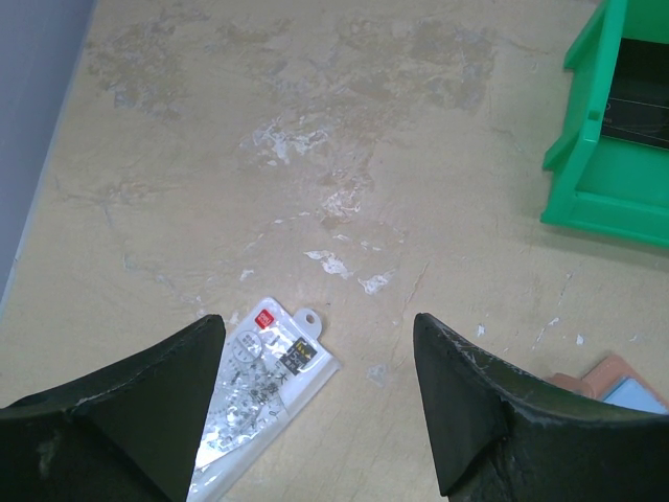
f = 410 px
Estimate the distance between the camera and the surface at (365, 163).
About 0.343m.

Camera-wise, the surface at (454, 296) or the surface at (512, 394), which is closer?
The nearer one is the surface at (512, 394).

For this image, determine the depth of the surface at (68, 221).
Somewhere near 0.369m.

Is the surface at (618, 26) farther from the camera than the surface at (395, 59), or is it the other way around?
Looks like the surface at (395, 59).

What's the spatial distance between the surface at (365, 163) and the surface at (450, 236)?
That's roughly 0.093m.

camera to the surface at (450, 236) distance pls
Maybe 0.323m.

